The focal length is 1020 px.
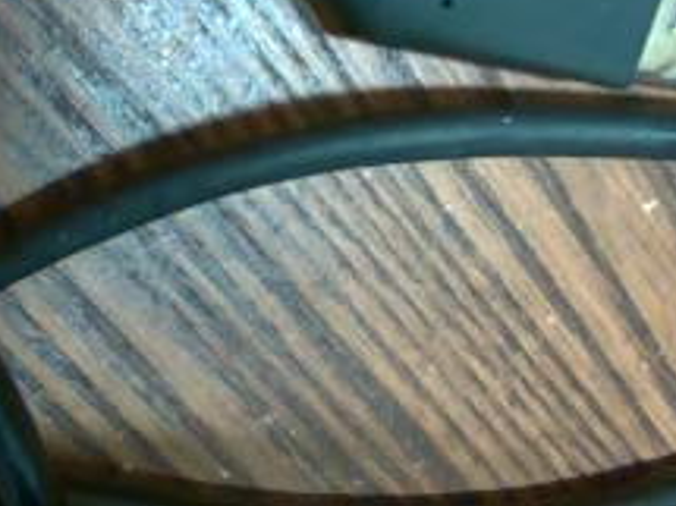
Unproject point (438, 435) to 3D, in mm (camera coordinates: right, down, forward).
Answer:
(9, 18, 104)

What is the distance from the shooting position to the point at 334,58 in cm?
9.1

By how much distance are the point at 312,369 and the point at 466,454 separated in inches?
0.76

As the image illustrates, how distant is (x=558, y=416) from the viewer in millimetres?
109

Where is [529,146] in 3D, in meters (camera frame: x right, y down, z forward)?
(0.016, -0.010, 0.099)

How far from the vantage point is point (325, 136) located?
91mm

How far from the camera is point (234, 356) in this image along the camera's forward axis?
0.094 metres

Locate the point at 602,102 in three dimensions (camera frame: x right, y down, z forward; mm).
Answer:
(23, -14, 102)

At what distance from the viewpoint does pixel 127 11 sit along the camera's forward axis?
0.273 ft

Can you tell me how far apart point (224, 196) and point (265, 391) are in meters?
0.019

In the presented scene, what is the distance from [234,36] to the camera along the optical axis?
0.286 ft

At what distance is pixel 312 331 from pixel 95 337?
0.80 inches

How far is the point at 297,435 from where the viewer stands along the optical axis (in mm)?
99

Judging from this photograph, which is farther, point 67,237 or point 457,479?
point 457,479

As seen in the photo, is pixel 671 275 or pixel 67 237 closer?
pixel 67 237

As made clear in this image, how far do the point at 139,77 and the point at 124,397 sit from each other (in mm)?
29

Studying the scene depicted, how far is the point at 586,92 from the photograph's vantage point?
0.101 m

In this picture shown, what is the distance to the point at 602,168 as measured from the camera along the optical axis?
0.342 feet
